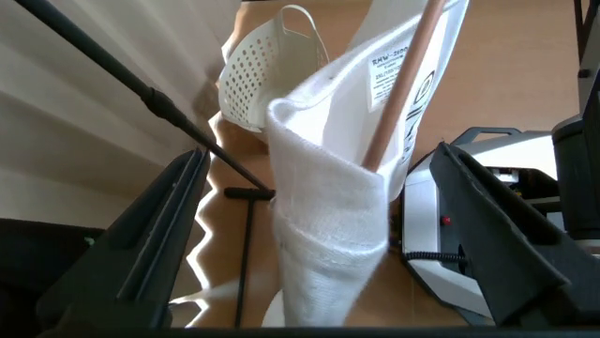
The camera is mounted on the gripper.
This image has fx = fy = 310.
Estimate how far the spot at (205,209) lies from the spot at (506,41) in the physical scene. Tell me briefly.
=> Roughly 1.43 m.
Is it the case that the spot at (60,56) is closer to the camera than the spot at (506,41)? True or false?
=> true
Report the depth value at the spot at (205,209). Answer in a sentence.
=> I'd say 1.26 m.
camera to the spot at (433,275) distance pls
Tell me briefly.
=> 0.87 m or so.
